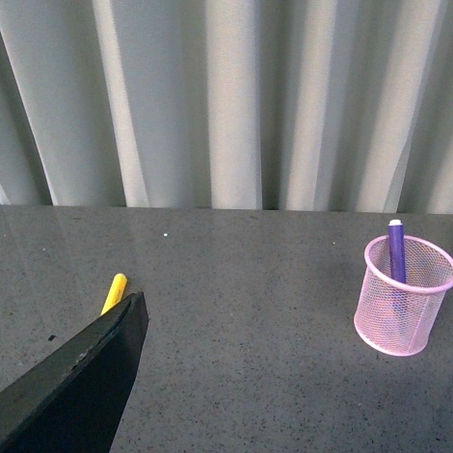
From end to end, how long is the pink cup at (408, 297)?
0.125 meters
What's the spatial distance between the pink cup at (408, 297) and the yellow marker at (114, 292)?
0.326 meters
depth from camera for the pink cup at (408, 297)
0.354 meters
